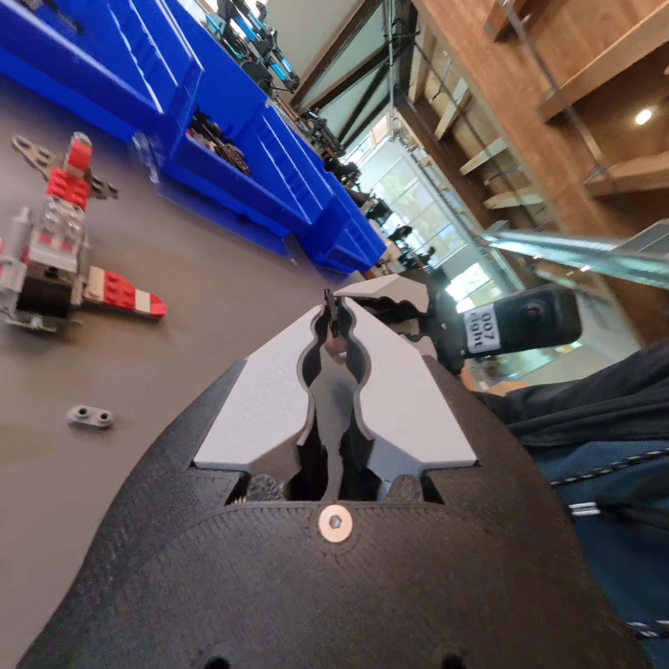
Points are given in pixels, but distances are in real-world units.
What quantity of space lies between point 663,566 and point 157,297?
355mm

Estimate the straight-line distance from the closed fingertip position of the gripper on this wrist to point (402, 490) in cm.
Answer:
10.7

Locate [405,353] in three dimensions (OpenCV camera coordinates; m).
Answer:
(0.024, 0.007, 0.097)

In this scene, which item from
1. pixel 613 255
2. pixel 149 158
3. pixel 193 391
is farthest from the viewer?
pixel 613 255

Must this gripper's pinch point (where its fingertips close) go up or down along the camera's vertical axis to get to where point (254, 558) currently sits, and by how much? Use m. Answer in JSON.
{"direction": "down", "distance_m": 0.053}

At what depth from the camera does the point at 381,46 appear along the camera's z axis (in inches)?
196.82

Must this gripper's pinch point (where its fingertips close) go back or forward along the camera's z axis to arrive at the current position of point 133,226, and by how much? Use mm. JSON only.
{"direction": "forward", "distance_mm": 66}

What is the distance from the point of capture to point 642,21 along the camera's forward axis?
2263mm

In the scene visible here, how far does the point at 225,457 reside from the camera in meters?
0.07

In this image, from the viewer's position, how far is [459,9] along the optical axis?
3.54 metres

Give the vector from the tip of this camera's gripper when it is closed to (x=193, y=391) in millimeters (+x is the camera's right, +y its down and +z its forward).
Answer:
(-88, 52, 22)

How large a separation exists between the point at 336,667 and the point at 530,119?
210.86 inches

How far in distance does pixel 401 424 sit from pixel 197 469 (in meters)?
0.05

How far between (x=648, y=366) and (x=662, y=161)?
434.7 centimetres

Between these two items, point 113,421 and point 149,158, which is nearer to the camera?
point 113,421

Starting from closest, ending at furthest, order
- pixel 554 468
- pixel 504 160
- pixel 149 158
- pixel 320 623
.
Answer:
pixel 320 623 < pixel 554 468 < pixel 149 158 < pixel 504 160

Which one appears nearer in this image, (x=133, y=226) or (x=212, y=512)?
(x=212, y=512)

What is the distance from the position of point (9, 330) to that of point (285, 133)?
49.0cm

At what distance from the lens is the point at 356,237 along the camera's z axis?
0.67 meters

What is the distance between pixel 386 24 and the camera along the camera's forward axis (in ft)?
14.93

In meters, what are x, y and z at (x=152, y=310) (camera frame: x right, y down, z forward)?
(-0.115, -0.015, 0.177)

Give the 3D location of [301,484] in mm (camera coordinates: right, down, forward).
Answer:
(-23, 102, 192)

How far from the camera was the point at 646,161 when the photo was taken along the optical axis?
3.06 metres

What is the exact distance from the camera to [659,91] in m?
2.64

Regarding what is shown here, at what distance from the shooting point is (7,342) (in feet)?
0.39

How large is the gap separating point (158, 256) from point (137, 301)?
0.210ft
